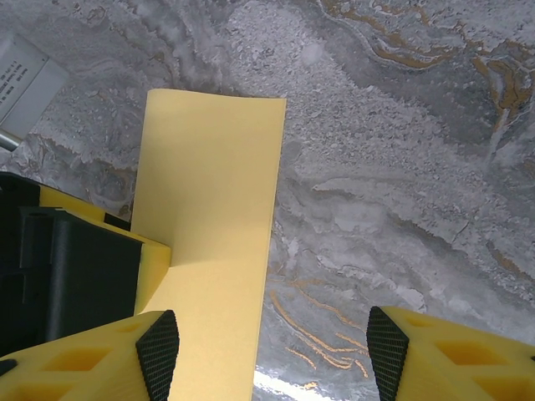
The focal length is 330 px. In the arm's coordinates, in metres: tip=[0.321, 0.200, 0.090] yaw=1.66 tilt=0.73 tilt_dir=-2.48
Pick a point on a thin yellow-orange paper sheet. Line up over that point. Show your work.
Thin yellow-orange paper sheet: at (205, 200)
Going straight down, the gripper lands at: (339, 292)
Error right in the image ≈ -0.078 m
Error up in the image ≈ 0.052 m
Image right, in the arm's axes = (cos(yaw), sin(yaw)) = (cos(1.66), sin(1.66)) = (-0.089, 0.996)
Image up, in the arm's axes = (-sin(yaw), cos(yaw)) = (-0.996, -0.089)
Move = error right × image right + error up × image up = -0.078 × (-0.089, 0.996) + 0.052 × (-0.996, -0.089) = (-0.045, -0.082) m
Target = tip + move = (0.321, 0.200) + (-0.045, -0.082) = (0.276, 0.118) m
Distance to move = √((-0.045)² + (-0.082)²) = 0.094 m
Lined up to begin with (within 0.02 m)? 0.094 ≥ 0.02, so no
